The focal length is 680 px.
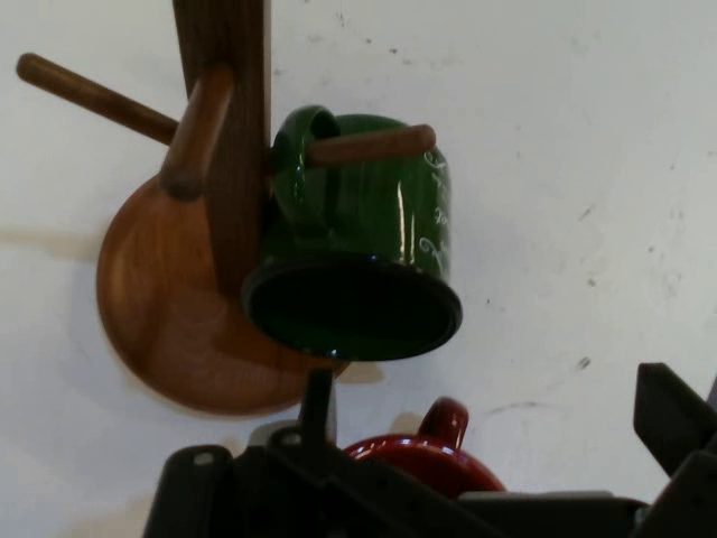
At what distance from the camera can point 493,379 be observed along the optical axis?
380mm

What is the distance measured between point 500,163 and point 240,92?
269 millimetres

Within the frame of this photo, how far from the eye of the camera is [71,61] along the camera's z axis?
0.428 metres

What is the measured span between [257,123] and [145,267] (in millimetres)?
184

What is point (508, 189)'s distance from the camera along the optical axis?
42.9cm

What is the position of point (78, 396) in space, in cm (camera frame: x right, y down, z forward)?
(-14.3, 6.6, 35.1)

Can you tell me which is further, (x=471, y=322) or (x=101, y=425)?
(x=471, y=322)

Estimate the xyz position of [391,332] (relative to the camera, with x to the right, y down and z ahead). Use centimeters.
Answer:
(1.5, 2.9, 31.2)

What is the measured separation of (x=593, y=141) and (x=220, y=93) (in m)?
0.338

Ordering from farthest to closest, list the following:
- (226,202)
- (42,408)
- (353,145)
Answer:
(42,408), (226,202), (353,145)

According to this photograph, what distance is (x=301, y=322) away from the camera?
31.3 centimetres

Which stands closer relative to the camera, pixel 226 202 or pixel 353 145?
pixel 353 145

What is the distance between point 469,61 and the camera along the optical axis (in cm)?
46.5

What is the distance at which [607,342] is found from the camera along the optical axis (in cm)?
39.7

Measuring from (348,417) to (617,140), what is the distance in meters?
0.258

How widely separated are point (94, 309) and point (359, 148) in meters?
0.207

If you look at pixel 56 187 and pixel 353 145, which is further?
pixel 56 187

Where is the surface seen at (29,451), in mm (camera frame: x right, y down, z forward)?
(-162, 90, 338)

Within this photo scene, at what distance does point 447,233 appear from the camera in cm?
28.7

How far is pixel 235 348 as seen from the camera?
14.32 inches

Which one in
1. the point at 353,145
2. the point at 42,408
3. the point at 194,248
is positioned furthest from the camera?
the point at 194,248

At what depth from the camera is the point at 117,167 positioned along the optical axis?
15.89 inches

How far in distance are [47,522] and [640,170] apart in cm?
39.9
